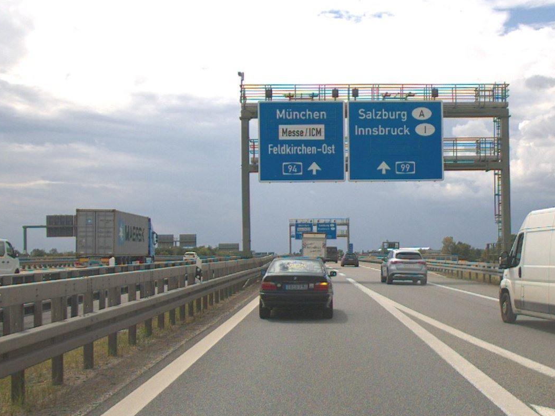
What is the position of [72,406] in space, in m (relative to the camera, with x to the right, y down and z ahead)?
(-2.04, 1.90, 8.62)

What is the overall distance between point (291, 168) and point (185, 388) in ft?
123

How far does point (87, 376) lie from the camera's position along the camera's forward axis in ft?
35.4

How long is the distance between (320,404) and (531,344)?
6680 mm

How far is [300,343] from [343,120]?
111ft

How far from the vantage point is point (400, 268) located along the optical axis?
127 feet

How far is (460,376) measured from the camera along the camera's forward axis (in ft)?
33.3

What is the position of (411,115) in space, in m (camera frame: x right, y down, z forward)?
(7.40, -4.92, 46.80)

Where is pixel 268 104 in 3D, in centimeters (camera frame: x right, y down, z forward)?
(-49, -543, 4700)

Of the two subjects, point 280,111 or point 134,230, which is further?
point 134,230

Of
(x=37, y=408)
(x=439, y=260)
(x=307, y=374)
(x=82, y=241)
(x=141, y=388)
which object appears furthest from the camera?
(x=439, y=260)

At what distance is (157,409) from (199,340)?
21.0 ft

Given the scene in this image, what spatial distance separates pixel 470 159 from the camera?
47172mm

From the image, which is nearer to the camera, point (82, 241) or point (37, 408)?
point (37, 408)

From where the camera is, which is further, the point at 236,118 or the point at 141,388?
the point at 236,118

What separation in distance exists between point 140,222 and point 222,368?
5321cm

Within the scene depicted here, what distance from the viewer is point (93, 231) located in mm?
53959

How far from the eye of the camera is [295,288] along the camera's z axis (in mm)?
17734

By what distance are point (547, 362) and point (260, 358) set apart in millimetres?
4056

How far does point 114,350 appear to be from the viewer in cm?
1282

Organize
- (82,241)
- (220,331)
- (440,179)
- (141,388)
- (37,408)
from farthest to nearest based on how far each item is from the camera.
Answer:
(82,241)
(440,179)
(220,331)
(141,388)
(37,408)

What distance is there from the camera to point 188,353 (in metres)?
12.6

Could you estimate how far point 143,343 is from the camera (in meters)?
14.1
